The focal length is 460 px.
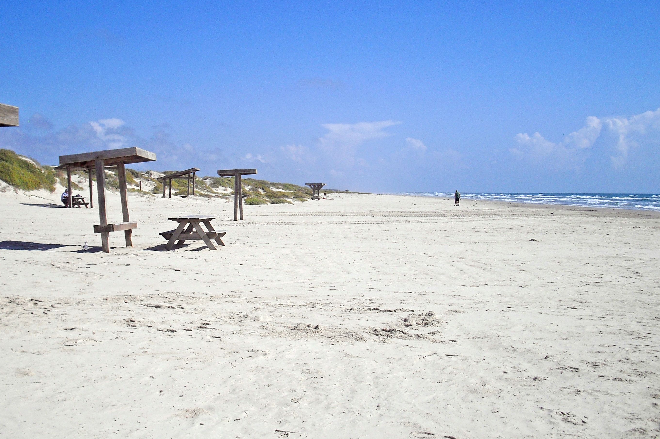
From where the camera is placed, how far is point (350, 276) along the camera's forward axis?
760cm

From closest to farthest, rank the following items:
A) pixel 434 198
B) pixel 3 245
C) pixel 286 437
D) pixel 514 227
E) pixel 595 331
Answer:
pixel 286 437, pixel 595 331, pixel 3 245, pixel 514 227, pixel 434 198

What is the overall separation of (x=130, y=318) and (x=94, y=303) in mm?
832

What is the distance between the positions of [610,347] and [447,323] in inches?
58.9

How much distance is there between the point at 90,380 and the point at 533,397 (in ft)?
10.6

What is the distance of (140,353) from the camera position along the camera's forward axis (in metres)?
3.92

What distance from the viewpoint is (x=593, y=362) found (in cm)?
402

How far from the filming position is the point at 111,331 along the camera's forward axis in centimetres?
440

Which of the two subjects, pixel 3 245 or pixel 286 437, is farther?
pixel 3 245

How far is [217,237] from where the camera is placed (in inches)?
407

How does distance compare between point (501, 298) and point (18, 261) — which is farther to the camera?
point (18, 261)

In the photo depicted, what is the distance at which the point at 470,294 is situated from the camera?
6.48 metres

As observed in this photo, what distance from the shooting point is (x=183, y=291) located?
6.28 metres

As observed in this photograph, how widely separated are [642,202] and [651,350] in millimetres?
57455

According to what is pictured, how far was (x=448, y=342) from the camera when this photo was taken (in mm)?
4472

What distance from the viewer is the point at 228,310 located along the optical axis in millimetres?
5363

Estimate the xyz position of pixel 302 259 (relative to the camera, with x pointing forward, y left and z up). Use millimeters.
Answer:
(9045, 550, -792)

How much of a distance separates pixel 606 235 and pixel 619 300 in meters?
8.88

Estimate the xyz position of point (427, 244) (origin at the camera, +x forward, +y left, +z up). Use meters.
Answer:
(11.80, -2.44, -0.63)

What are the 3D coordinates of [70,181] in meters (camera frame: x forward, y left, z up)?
(22.90, 13.05, 1.91)

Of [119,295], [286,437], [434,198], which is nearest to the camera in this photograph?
[286,437]

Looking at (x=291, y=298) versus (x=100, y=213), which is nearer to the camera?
(x=291, y=298)

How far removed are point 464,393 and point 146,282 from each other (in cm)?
491
